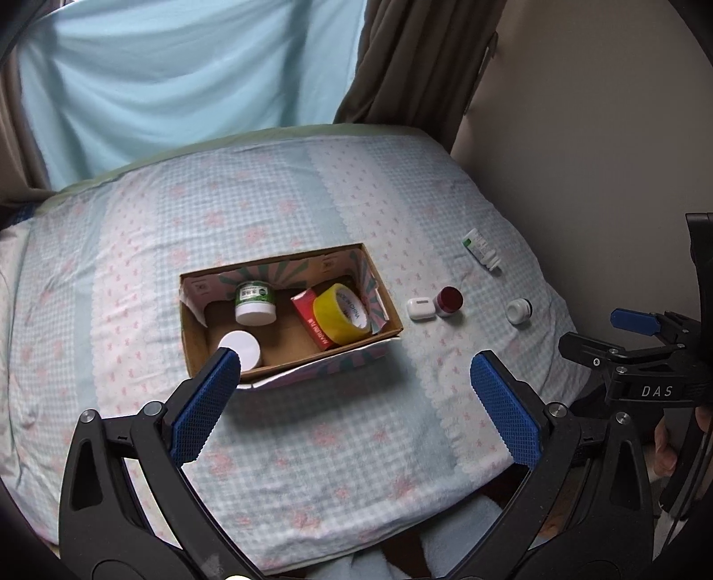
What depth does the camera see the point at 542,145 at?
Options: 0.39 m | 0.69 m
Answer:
0.69 m
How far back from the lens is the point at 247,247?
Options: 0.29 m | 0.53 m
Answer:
0.53 m
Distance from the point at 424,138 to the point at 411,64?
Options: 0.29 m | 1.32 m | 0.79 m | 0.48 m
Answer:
0.29 m
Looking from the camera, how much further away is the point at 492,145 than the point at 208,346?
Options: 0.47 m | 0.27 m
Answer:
0.47 m
